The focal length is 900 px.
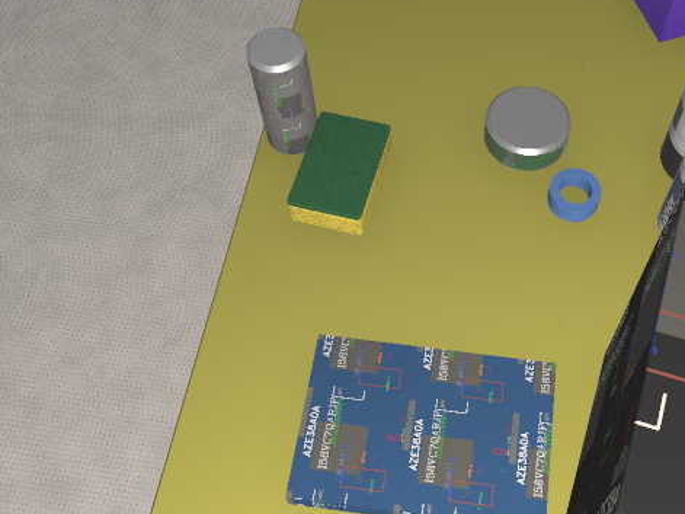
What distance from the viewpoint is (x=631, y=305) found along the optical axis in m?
0.663

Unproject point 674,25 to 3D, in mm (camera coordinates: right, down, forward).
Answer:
(355, -248, 935)

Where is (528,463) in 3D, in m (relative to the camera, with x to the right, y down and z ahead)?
(0.152, 0.169, 0.726)

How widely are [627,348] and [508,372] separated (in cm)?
17.2

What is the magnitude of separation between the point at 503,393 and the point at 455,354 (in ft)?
0.177

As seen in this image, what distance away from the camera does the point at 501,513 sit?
0.710 m

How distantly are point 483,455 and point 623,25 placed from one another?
0.519 meters

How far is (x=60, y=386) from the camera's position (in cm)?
152.1

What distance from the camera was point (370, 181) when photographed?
0.855 meters

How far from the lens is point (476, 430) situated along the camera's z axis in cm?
74.3

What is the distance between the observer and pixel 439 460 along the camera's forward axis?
73.4 cm

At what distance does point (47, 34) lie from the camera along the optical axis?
189.4 cm

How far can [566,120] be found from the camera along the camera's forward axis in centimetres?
87.1

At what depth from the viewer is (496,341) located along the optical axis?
0.804 m

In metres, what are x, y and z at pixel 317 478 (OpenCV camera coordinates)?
(-0.019, 0.179, 0.736)
